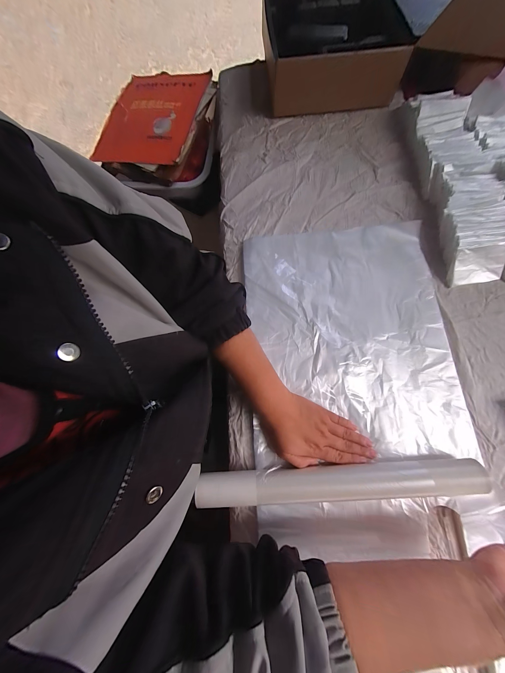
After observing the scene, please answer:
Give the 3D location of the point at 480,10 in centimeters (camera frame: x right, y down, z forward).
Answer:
(39.1, -55.9, 39.2)

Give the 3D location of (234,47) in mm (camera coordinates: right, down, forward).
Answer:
(-114, -1784, 1413)

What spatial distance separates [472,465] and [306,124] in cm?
67.6

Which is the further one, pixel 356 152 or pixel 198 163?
pixel 198 163

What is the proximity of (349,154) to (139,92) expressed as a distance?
571 mm

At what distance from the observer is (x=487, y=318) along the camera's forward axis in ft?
1.23

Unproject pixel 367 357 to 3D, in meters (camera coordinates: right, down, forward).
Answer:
(0.179, 0.034, 0.357)

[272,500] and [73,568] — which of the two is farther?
[272,500]

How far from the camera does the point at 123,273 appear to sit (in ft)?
0.62

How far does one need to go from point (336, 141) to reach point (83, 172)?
524mm

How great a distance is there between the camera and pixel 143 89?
0.59 metres

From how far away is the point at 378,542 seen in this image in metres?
0.29

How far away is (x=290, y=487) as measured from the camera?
11.51 inches

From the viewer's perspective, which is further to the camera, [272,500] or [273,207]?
[273,207]

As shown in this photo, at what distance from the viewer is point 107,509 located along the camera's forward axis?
0.12 meters

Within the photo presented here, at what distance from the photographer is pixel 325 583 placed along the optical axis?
206 millimetres

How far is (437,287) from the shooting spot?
391mm

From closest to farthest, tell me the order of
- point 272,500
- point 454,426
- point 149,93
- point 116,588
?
point 116,588 < point 272,500 < point 454,426 < point 149,93

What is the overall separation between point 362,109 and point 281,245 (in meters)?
0.39

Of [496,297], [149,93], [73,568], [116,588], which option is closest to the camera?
[73,568]

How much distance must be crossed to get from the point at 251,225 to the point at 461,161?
1.272ft

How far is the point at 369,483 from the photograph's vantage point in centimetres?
29.0

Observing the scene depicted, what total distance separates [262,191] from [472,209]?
36.7 cm
